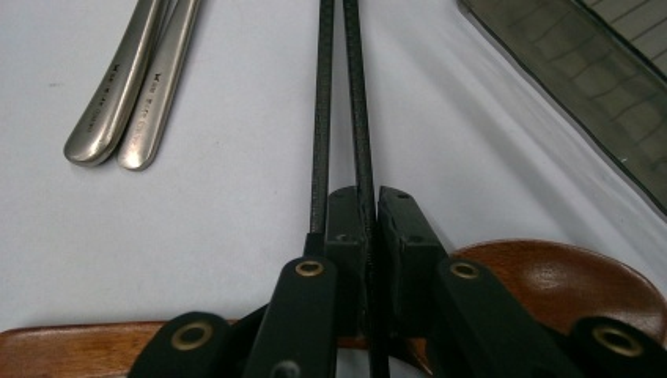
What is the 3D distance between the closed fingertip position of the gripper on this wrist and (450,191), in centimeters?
3.0

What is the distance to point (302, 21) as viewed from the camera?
13.9 centimetres

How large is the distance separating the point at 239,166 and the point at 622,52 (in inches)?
4.70

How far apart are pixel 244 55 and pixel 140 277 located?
0.088 m

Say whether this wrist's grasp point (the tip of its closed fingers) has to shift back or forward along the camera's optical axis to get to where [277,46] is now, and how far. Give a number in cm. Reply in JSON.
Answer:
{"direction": "forward", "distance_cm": 2.2}

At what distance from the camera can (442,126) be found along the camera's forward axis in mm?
121

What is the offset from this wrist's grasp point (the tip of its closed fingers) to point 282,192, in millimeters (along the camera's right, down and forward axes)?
(-26, -5, 2)

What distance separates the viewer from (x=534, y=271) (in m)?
0.096

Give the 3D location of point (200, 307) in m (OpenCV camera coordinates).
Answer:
(-0.040, 0.036, 0.103)

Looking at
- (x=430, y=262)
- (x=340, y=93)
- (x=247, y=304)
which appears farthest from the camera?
(x=340, y=93)

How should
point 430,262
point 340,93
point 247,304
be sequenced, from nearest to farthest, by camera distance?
1. point 430,262
2. point 247,304
3. point 340,93

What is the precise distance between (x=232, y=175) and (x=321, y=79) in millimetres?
44

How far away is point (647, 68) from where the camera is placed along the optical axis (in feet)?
0.303

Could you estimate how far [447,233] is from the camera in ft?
0.354

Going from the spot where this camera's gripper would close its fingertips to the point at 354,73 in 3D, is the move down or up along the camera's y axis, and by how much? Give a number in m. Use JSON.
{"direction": "up", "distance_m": 0.045}

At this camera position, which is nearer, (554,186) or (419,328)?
(419,328)

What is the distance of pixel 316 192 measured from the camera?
0.346 ft

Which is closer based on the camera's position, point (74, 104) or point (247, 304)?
point (247, 304)

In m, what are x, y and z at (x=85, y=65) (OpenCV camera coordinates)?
(-0.098, -0.049, 0.135)

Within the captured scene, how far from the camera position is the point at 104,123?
0.396 feet

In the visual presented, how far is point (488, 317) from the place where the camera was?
0.173 ft

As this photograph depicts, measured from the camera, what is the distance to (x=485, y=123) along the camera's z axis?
12.0 centimetres

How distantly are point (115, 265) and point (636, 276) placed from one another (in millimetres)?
149

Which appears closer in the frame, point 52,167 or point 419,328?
point 419,328

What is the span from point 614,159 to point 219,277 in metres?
0.134

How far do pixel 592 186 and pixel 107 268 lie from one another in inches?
6.24

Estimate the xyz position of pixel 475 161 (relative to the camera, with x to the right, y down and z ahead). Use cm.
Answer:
(4.8, -0.9, 11.6)
